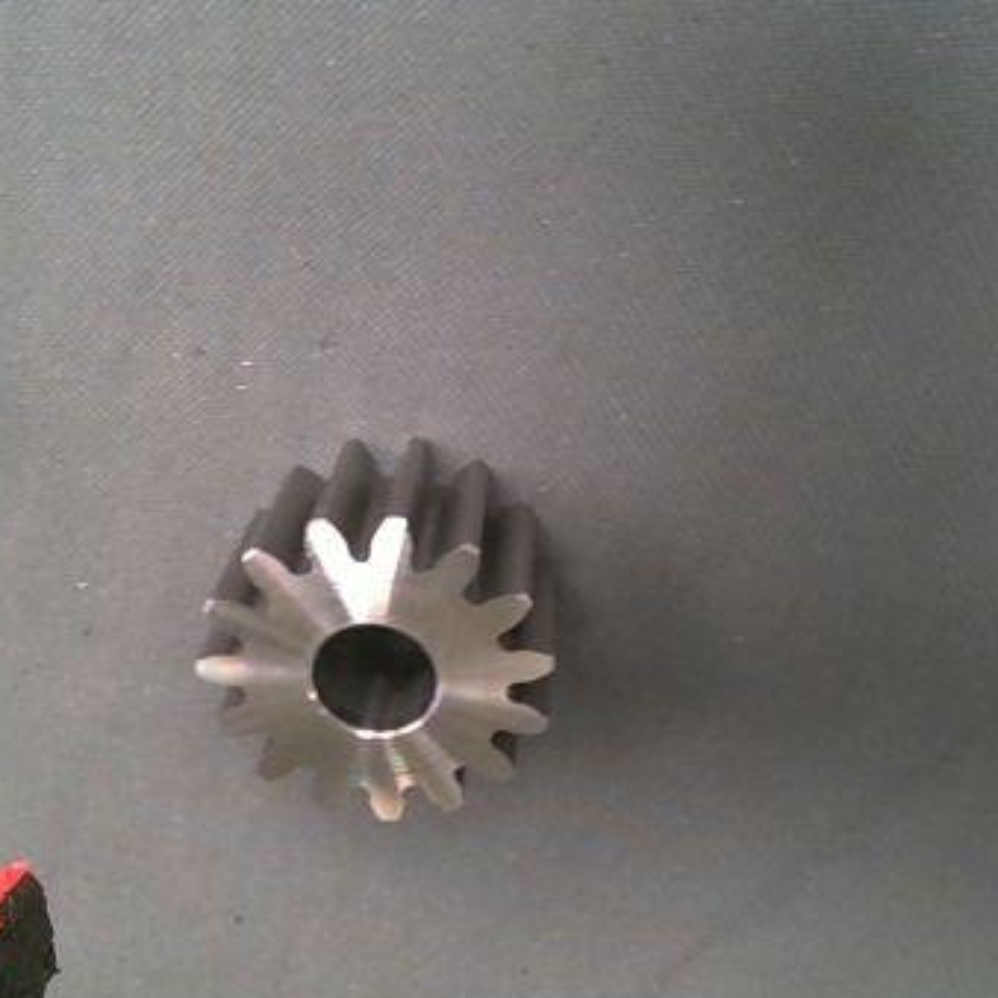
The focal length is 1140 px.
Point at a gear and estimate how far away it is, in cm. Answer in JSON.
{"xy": [381, 643], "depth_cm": 14.0}
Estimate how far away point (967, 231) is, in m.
0.130
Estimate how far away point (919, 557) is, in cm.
15.0
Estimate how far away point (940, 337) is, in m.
0.136
